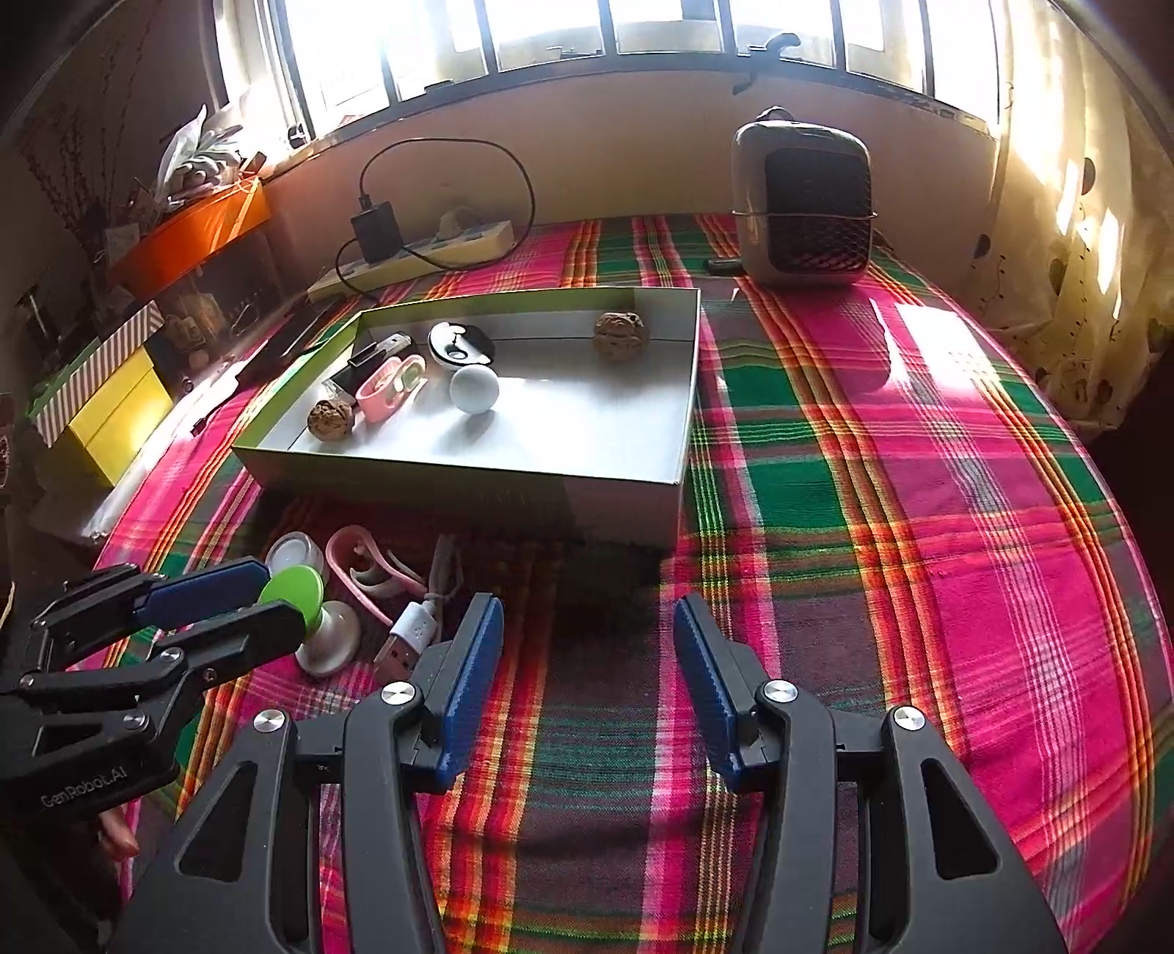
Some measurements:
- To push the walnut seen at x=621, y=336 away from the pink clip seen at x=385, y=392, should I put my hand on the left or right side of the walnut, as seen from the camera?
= left
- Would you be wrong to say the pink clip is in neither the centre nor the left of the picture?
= yes
